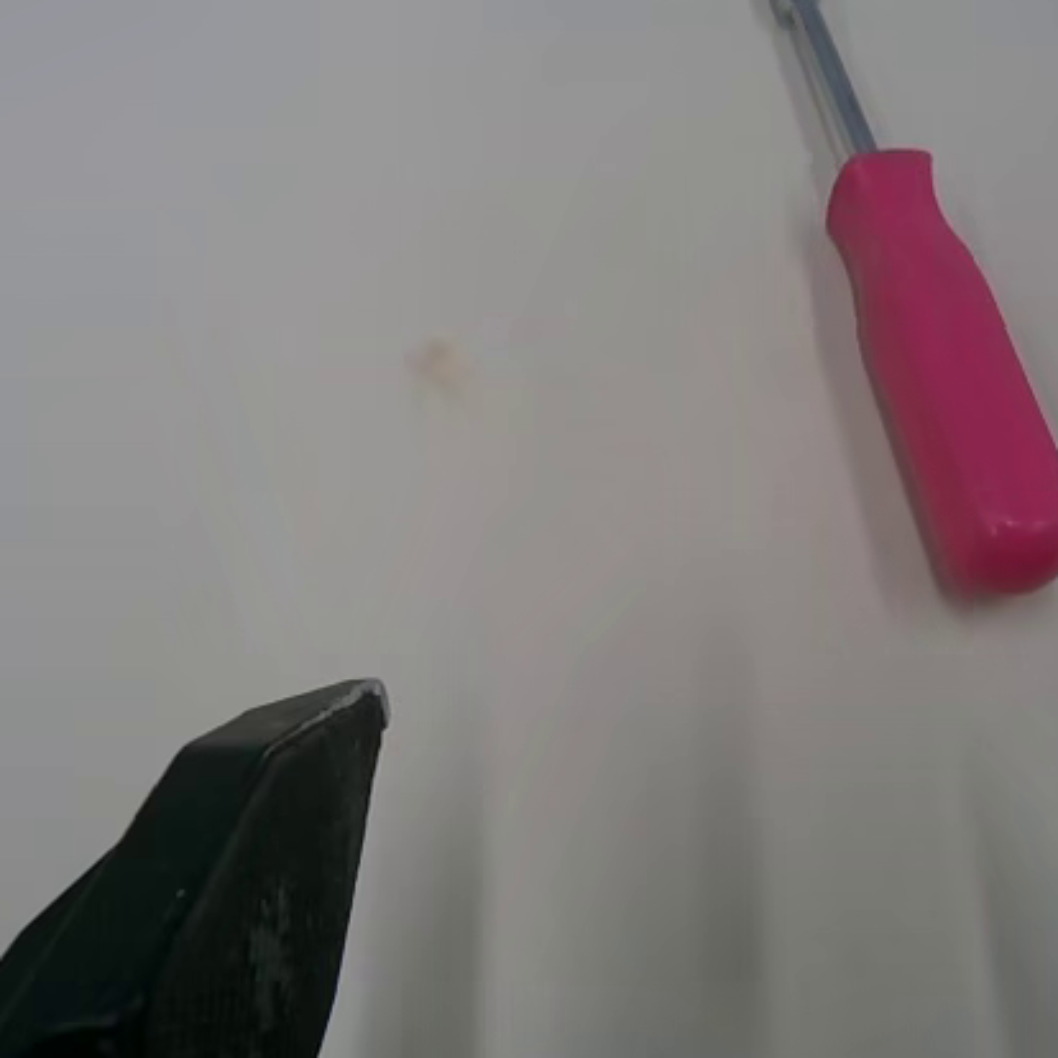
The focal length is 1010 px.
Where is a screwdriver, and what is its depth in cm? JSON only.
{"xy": [949, 425], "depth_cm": 16.3}
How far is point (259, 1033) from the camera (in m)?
0.067
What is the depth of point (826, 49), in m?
0.215
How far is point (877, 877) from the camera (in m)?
0.147
